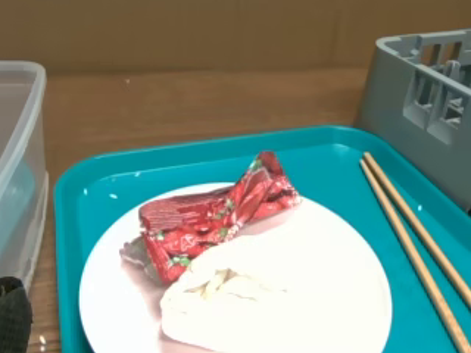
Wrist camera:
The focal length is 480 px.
[INFO] the white crumpled napkin @ [222, 296] left or right of hand: Left.
[INFO] the plate @ [302, 302] forward distance from tips along the approach axis: 0.154 meters.
[INFO] gripper lateral delta to the plate @ [302, 302]: 0.027 meters right.
[INFO] forward distance from the jaw tips along the approach axis to the white crumpled napkin @ [222, 296]: 0.130 meters.
